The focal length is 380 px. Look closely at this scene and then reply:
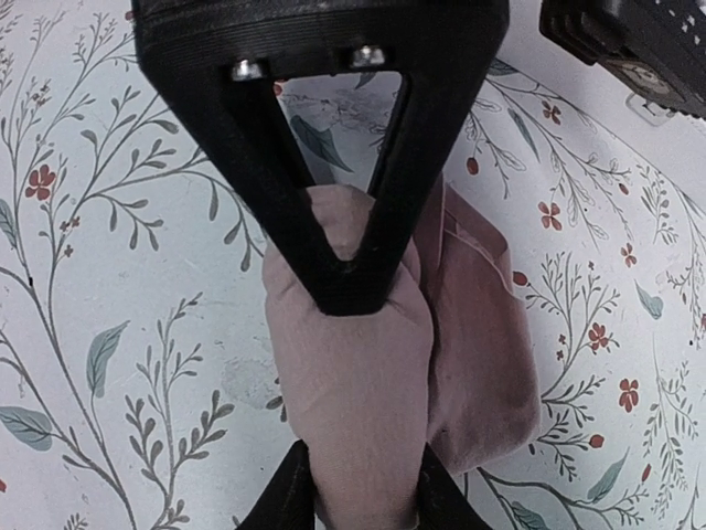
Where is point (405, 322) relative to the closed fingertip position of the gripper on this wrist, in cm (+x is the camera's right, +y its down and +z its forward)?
(1.2, -3.6, 0.5)

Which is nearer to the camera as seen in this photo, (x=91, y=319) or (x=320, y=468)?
(x=320, y=468)

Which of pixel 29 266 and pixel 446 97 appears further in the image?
pixel 29 266

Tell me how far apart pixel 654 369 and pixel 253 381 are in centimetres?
18.7

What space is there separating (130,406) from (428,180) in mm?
113

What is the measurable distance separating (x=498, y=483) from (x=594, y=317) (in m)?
0.082

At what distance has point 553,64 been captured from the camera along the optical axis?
6.13 inches

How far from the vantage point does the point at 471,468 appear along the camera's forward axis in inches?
4.36

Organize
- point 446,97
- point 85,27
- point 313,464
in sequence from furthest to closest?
1. point 85,27
2. point 313,464
3. point 446,97

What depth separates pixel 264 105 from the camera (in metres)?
0.087

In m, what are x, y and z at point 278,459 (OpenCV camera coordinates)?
(-0.024, 0.063, 0.107)

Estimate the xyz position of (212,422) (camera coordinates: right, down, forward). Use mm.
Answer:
(-45, 51, 107)

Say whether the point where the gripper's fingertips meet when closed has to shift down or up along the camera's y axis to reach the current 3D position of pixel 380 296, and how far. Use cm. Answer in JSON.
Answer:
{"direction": "up", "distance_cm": 4.4}

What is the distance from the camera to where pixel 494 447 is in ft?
0.355

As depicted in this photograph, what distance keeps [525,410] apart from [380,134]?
116 millimetres

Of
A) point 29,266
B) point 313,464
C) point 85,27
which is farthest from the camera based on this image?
point 85,27

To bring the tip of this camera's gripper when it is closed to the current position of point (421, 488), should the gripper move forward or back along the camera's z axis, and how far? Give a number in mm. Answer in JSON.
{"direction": "back", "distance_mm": 23}

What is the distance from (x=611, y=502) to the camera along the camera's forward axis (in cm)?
12.2

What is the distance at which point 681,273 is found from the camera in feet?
0.530

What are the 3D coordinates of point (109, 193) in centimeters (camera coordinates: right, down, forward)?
(-9.1, -2.5, 11.8)

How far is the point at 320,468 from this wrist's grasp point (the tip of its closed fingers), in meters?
0.016

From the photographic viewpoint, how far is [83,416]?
0.320 ft

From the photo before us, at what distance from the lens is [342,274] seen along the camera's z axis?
0.090m

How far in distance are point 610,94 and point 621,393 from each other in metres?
0.150

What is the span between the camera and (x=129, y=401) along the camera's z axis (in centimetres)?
10.3

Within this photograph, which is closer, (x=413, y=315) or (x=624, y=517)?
(x=413, y=315)

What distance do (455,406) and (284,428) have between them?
55 mm
